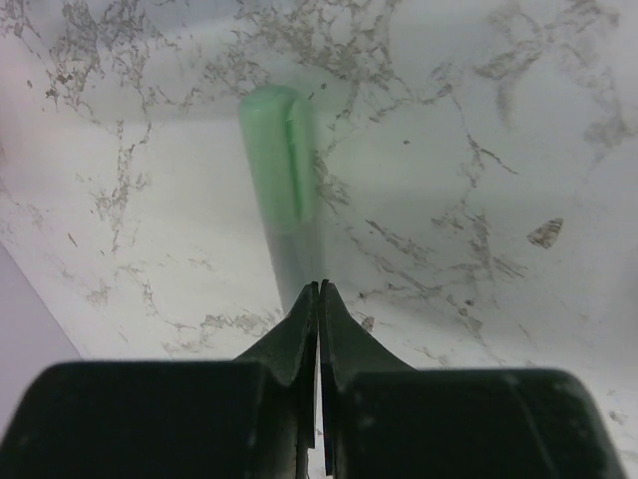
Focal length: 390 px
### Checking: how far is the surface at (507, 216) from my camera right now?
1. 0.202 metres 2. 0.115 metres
2

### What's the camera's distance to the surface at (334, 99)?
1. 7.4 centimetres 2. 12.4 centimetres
2

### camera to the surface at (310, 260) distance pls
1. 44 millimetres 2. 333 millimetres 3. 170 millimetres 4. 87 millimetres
3

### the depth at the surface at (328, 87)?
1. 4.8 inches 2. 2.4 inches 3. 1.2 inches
1

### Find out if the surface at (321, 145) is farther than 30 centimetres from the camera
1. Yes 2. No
2

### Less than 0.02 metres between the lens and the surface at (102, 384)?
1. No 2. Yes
1

